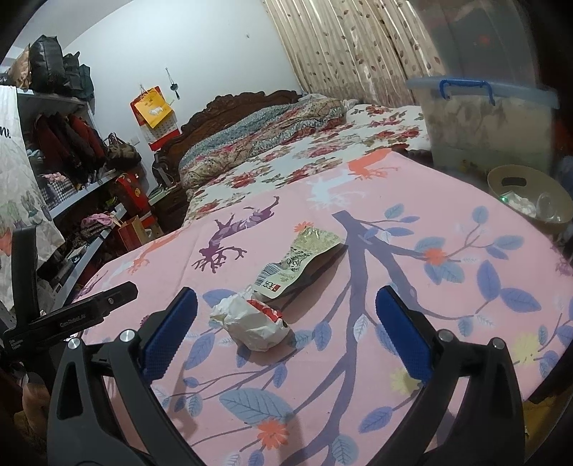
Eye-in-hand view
depth from camera for the spot at (x=224, y=142)
Answer:
The distance between the lens and the spot at (x=224, y=142) is 72.3 in.
What's the camera depth reading for the spot at (x=296, y=241)?
Answer:
Seen from the camera, the spot at (x=296, y=241) lies at a depth of 11.1 in.
How far off is the spot at (x=201, y=178) from whoever took this picture?
Answer:
The distance between the camera and the spot at (x=201, y=178) comes out to 54.9 in.
Is the spot at (x=142, y=308) at a shallower depth than the spot at (x=471, y=175)? (yes/no)
Answer:
yes
From the viewpoint of this shot, is the spot at (x=312, y=286) under 4 in away? (yes/no)
Answer:
no
Estimate depth: the spot at (x=308, y=70).
Answer:
The depth of the spot at (x=308, y=70) is 75.2 in.
How far is the spot at (x=142, y=308) from the spot at (x=471, y=175)?
Answer:
Measured point to point, the spot at (x=142, y=308) and the spot at (x=471, y=175) are 32.9 in apart.
